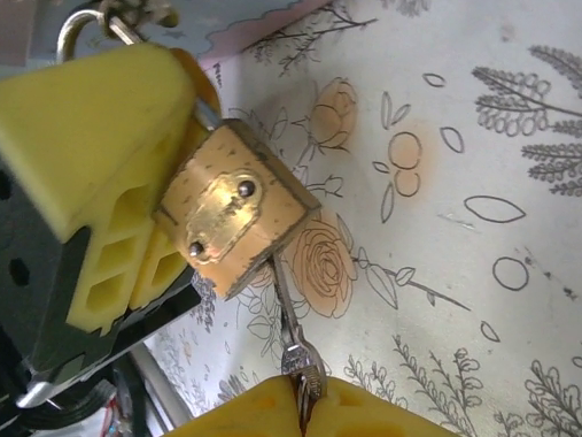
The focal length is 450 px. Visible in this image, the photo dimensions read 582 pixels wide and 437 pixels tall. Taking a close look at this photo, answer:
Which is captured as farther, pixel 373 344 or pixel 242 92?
pixel 242 92

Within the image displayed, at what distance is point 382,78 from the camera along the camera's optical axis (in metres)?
0.096

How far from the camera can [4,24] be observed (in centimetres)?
10.4

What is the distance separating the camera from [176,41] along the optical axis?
0.136 metres

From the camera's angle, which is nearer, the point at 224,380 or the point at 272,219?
the point at 272,219

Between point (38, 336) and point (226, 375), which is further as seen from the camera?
point (226, 375)

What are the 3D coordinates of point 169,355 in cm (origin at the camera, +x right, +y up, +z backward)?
(-7.0, -7.9, -25.4)

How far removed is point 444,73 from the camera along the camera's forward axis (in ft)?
0.271

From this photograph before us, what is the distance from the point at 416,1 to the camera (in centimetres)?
8.7

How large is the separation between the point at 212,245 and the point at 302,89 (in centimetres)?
5.4

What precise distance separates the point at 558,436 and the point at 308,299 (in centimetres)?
7.0

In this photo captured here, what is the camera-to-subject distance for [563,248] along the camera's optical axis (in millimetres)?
67

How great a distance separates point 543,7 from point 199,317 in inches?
7.05

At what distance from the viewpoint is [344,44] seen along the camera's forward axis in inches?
4.17

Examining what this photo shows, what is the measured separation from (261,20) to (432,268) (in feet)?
0.261

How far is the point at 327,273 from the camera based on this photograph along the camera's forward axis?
0.119 meters

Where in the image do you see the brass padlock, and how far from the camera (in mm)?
(230, 215), 89 mm

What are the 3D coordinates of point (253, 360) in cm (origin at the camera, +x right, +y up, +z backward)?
(-1.4, -5.2, -16.2)

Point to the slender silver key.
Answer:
(292, 324)
